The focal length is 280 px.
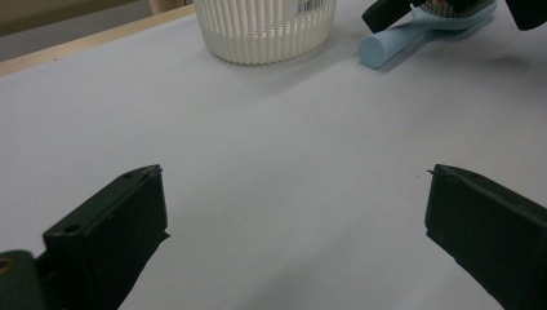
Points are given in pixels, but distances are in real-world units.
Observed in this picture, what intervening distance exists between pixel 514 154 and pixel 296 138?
159mm

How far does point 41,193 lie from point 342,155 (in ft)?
0.693

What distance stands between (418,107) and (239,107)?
0.510 feet

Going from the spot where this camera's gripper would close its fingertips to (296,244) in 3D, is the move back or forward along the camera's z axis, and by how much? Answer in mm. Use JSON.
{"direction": "forward", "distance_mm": 47}

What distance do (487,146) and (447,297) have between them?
127 millimetres

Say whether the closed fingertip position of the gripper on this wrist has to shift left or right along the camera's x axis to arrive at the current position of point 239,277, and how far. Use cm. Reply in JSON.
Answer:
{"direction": "left", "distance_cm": 2.8}

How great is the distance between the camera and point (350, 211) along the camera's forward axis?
17.4 cm

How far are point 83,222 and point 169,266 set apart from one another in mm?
106

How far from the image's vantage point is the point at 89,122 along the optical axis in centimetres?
24.1

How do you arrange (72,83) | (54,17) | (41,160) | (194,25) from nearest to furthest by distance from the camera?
(41,160), (72,83), (194,25), (54,17)

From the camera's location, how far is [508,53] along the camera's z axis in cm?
29.9

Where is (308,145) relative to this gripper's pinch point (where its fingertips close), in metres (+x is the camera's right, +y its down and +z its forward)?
(0.017, -0.015, 0.100)

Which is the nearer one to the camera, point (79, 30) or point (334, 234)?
point (334, 234)

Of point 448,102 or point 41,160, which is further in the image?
point 448,102

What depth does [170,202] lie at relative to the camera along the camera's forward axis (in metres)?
0.182

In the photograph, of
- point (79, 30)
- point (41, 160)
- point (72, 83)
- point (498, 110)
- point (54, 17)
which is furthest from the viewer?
point (79, 30)

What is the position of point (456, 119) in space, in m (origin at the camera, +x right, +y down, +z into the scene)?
(0.150, -0.029, 0.229)

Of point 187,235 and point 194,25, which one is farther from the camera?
point 194,25

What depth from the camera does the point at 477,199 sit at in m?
0.071

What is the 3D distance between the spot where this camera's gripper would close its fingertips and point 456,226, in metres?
0.056

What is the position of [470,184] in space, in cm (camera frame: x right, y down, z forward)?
(5.1, 0.8, 7.3)

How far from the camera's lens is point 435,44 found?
31.6 cm

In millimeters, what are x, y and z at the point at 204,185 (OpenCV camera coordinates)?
(-47, 20, 191)

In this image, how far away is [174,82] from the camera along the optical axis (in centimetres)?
27.7

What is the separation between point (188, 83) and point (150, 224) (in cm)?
22.0

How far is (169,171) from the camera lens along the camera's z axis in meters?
0.200

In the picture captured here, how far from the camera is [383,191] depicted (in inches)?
7.20
